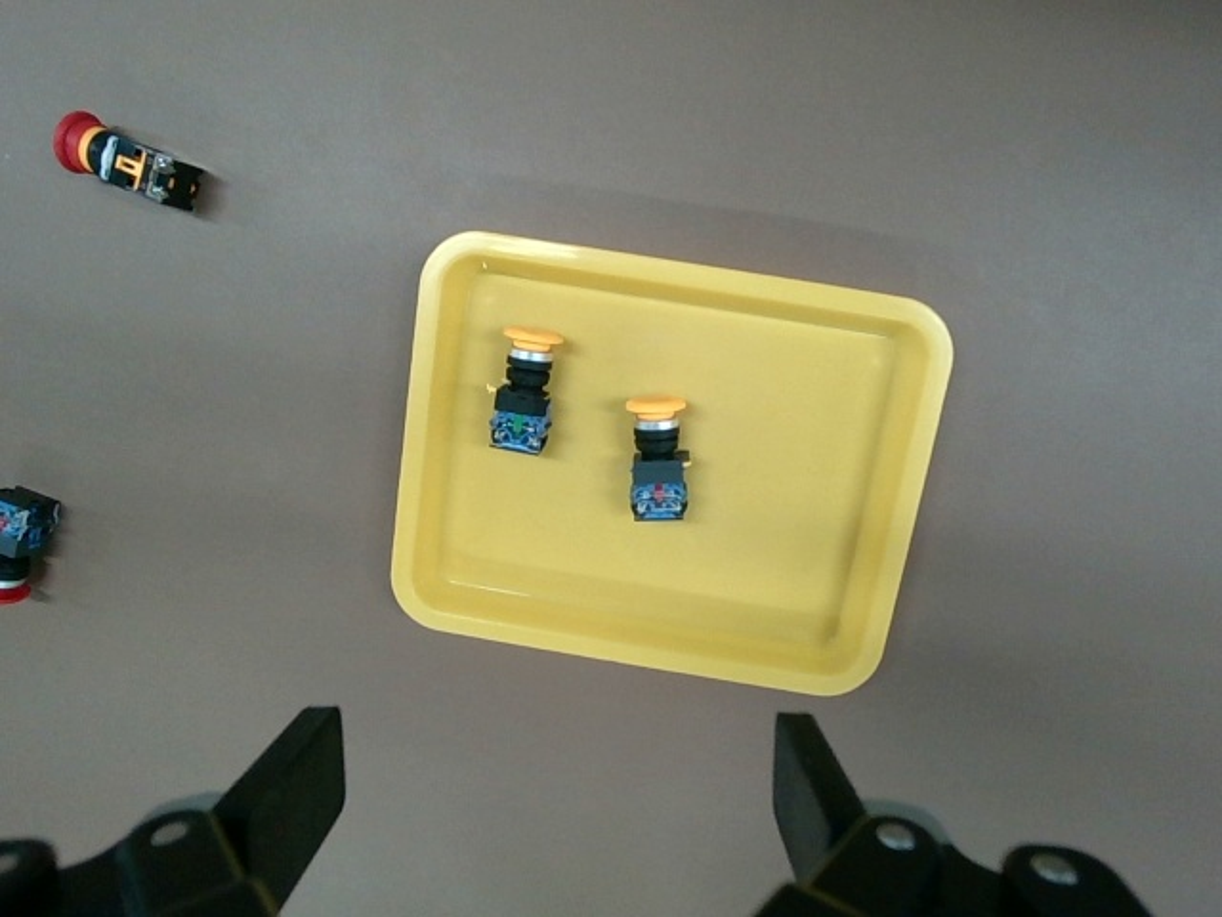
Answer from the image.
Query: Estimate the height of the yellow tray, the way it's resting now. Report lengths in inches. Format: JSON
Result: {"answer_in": 1.1}
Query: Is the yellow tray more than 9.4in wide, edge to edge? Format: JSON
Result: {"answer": true}
